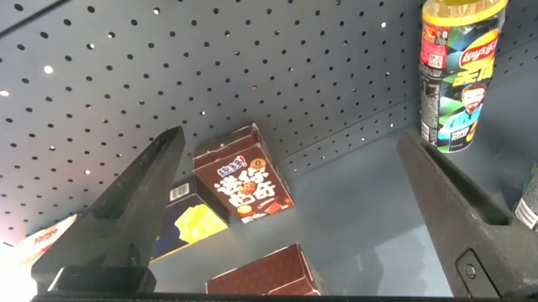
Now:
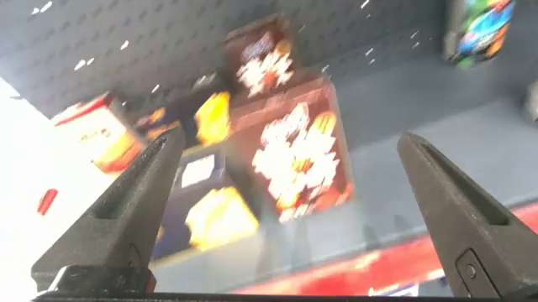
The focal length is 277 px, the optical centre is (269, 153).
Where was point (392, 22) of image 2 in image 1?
[367, 111]
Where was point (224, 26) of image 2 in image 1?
[194, 139]
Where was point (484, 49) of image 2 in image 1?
[459, 140]
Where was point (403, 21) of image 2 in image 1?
[376, 109]
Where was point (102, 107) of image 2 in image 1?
hidden
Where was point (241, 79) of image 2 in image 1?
[217, 191]
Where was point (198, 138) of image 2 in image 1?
[179, 242]
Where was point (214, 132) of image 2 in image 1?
[195, 235]
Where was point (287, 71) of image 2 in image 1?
[264, 180]
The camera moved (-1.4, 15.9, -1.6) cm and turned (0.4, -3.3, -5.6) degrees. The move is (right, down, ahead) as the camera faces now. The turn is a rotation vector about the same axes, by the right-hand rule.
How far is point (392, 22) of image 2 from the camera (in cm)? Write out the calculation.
Match in image 1: (367, 111)
Lens distortion: small
Without the rotation = (367, 111) rotated by (-0.4, 3.3, 5.6) degrees = (389, 123)
Disparity in y = 123 - 22 = 101 px
Pixels from centre = 123 - 153 = -30 px
Depth = (focal length * move down - pixels from centre * move ahead) / disparity = (277 * 15.9 - (-30) * (-1.6)) / 101 = (4404.3 - 48) / 101 = 4356.3 / 101 = 43.1 cm
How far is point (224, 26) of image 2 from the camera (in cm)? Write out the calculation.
Match in image 1: (194, 139)
Lens distortion: small
Without the rotation = (194, 139) rotated by (-0.4, 3.3, 5.6) degrees = (212, 135)
Disparity in y = 135 - 26 = 109 px
Pixels from centre = 135 - 153 = -18 px
Depth = (focal length * move down - pixels from centre * move ahead) / disparity = (277 * 15.9 - (-18) * (-1.6)) / 109 = (4404.3 - 28.8) / 109 = 4375.5 / 109 = 40.1 cm
